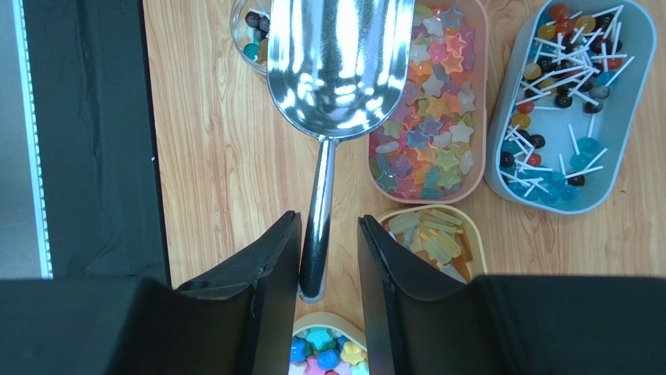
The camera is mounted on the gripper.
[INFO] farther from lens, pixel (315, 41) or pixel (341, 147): Pixel (341, 147).
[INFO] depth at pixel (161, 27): 35.1 centimetres.
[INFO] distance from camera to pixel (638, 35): 30.5 centimetres.
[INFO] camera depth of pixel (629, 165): 33.6 centimetres.
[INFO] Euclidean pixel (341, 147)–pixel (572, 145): 22.1 centimetres.
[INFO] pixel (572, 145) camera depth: 33.2 centimetres.
